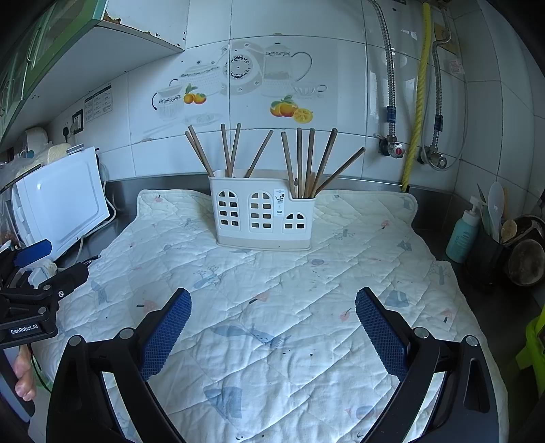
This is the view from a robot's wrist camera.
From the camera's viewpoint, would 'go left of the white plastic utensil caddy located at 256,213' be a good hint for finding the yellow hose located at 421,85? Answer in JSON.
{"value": "no"}
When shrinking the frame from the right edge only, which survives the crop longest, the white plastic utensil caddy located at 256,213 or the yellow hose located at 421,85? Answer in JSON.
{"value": "the white plastic utensil caddy"}
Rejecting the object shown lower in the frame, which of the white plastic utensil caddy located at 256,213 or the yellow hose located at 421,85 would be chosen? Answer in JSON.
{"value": "the yellow hose"}
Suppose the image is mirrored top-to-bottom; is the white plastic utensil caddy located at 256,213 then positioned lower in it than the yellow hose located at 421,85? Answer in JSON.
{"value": "no"}
